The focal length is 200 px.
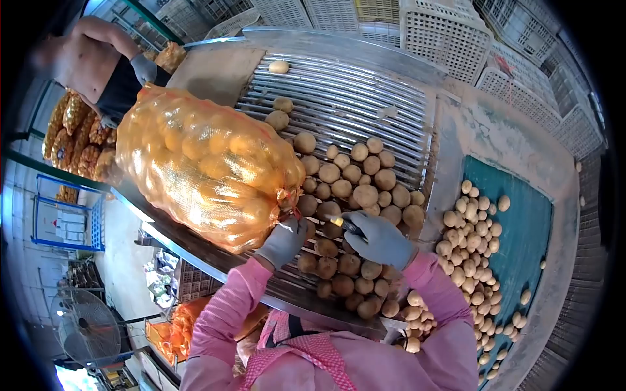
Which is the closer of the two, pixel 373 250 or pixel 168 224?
pixel 373 250

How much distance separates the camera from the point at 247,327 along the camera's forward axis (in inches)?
39.32

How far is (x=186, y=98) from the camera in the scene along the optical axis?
40.3 centimetres

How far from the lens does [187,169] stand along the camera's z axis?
317 millimetres

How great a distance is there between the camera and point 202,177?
315mm

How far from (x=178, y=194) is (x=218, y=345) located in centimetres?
28.0

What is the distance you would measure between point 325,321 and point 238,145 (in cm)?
40.5

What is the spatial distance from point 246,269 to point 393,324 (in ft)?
1.373

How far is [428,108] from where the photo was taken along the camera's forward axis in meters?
0.530

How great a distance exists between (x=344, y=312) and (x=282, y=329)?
0.162 meters

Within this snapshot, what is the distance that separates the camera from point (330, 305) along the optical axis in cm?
47.3

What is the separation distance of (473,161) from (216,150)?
883 mm

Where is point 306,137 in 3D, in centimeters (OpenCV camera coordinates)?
(0.2, -16.4, 51.5)

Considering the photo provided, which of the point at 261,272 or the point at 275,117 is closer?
the point at 261,272

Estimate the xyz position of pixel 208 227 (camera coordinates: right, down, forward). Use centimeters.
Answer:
(-17.7, 5.0, 33.5)

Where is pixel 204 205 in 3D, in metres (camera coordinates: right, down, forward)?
(-0.176, 0.010, 0.319)

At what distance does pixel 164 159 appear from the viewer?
1.057 ft

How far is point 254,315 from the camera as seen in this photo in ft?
3.520

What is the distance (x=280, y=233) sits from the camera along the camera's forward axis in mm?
389

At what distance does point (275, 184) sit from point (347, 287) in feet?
0.992

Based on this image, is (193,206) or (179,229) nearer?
(193,206)
